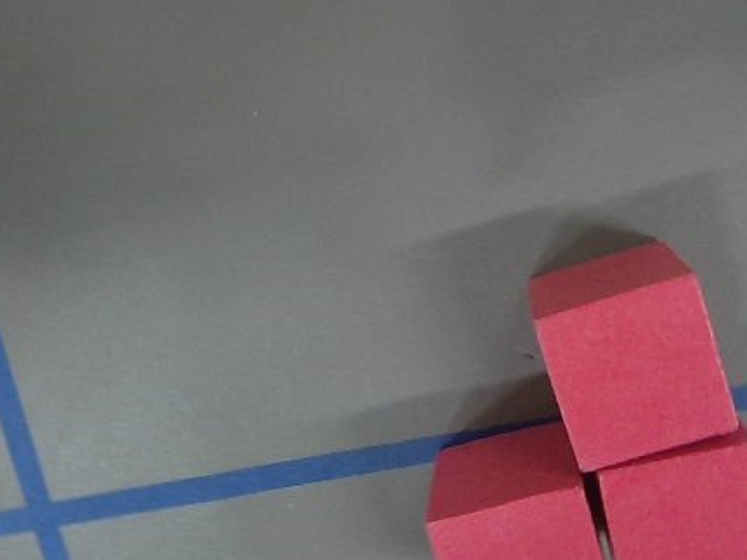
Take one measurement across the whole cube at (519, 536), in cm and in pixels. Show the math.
Real span ~ 4.9 cm
Opposite edges: (438, 557), (591, 519)
Apparent span = sqrt((591 - 438)**2 + (557 - 519)**2) = 158 px
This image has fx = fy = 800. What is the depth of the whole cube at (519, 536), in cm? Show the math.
Distance from the camera = focal length * real span / apparent span = 800 * 4.9 / 158 = 24.8 cm
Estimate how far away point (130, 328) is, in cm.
29.8
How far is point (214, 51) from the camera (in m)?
0.281
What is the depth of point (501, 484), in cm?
25.9
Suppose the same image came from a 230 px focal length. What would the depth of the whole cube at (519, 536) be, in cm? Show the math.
Distance from the camera = focal length * real span / apparent span = 230 * 4.9 / 158 = 7.1 cm
